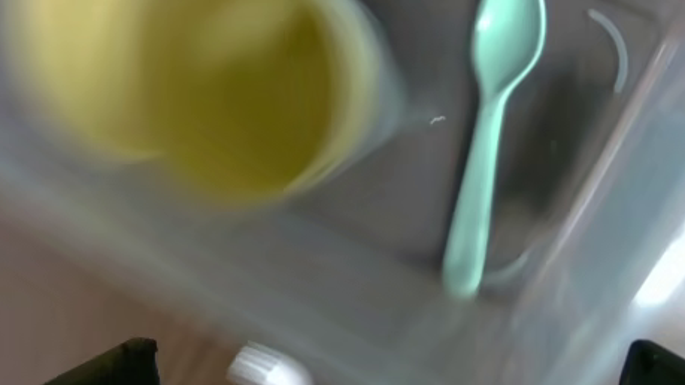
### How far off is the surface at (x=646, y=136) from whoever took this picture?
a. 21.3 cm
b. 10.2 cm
a

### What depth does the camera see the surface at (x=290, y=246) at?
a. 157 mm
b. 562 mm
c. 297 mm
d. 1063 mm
c

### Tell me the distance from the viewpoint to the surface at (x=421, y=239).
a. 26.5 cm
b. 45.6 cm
a

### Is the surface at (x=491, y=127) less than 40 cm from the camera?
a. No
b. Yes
b

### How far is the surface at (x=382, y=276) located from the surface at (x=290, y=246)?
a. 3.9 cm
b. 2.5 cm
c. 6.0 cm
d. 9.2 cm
c

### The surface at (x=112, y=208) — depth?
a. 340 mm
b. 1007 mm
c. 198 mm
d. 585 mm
a

